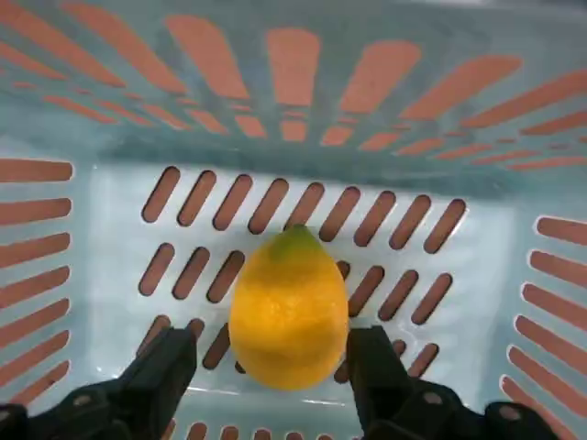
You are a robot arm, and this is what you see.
Relative to the camera, the blue basket at (x=293, y=74) sits at a depth of 87 mm.
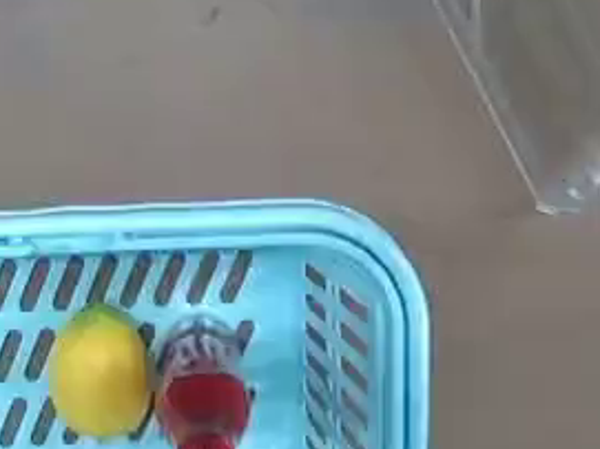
Relative to the camera, the basket at (x=69, y=425) sits at a depth of 511 mm.
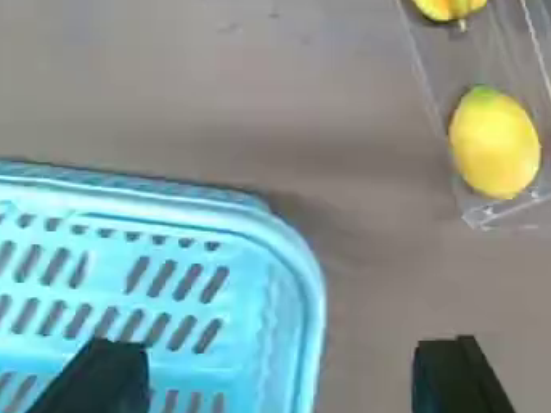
Relative to the camera, the surface at (x=545, y=314) sits at a depth of 539 mm.
